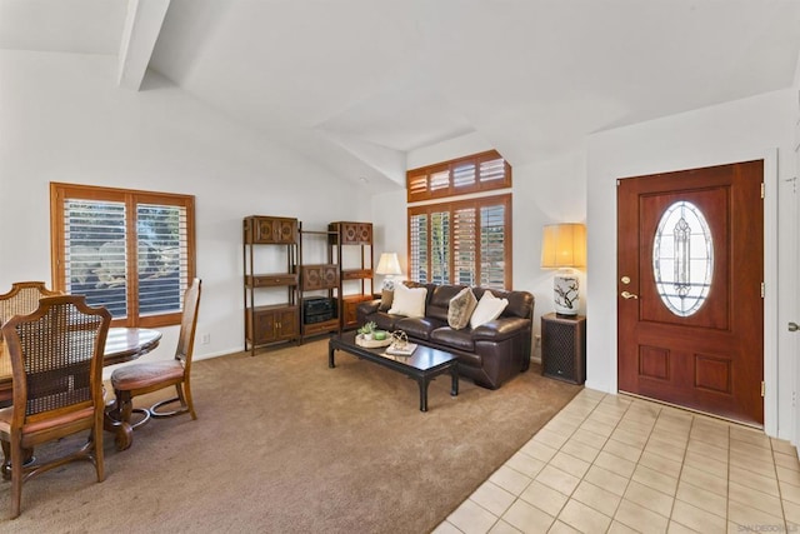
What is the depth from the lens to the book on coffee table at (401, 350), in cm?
343.8
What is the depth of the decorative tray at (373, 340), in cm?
365.4
